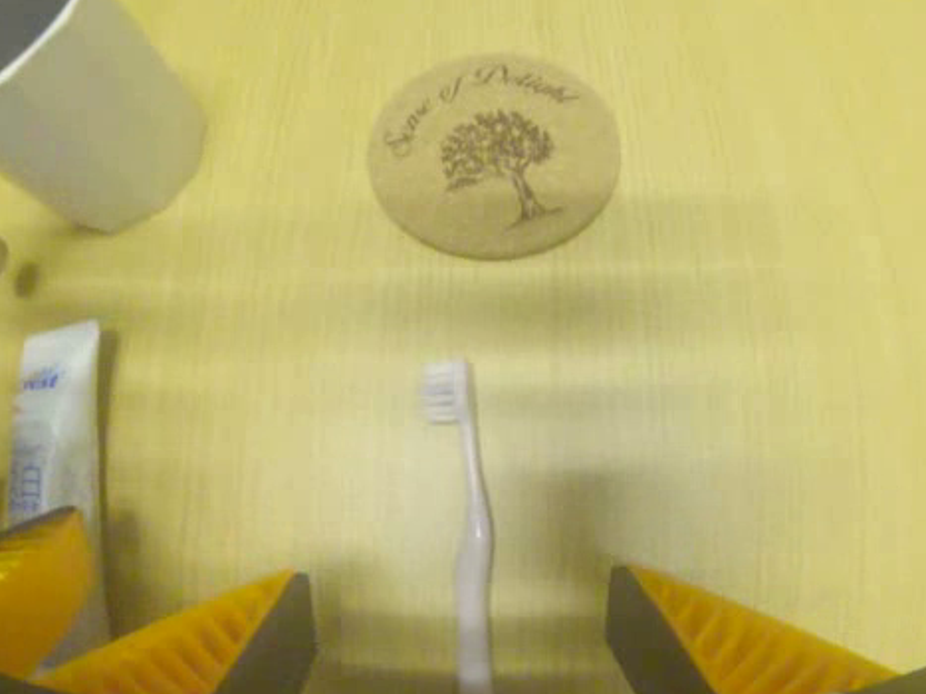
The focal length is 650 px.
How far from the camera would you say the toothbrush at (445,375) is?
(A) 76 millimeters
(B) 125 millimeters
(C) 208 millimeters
C
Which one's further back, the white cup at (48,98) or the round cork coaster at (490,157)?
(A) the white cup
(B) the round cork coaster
B
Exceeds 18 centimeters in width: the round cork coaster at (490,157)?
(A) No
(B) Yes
A
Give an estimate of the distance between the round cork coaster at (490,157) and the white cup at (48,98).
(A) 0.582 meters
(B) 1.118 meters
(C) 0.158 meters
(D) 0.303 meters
C
